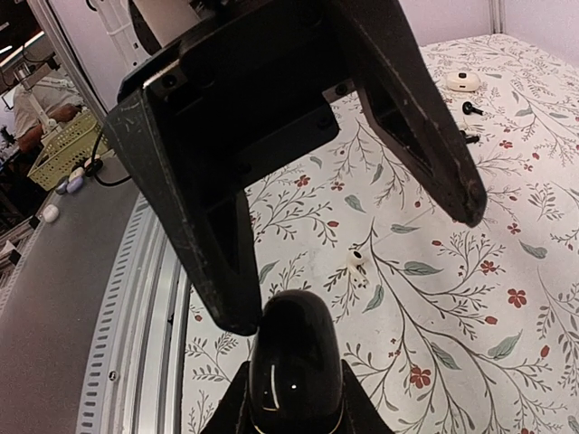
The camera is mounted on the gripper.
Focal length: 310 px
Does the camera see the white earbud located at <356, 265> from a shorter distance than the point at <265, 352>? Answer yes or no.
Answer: No
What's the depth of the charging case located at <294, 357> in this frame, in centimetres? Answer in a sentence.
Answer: The image puts the charging case located at <294, 357> at a depth of 6.9 centimeters.
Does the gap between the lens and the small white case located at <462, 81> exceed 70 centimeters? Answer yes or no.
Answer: No
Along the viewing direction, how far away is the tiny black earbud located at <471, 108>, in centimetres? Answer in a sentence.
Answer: The range from the camera to the tiny black earbud located at <471, 108> is 34.8 centimeters.
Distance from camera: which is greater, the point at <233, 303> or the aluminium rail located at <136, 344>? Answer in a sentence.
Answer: Checking the point at <233, 303> against the aluminium rail located at <136, 344>, the farther from the camera turns out to be the aluminium rail located at <136, 344>.
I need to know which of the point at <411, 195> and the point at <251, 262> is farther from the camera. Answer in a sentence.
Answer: Between the point at <411, 195> and the point at <251, 262>, the object deeper in the scene is the point at <411, 195>.
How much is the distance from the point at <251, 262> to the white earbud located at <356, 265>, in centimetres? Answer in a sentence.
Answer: The direct distance between the point at <251, 262> and the white earbud located at <356, 265> works out to 17.5 centimeters.
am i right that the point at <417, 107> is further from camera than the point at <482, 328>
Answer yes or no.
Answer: No
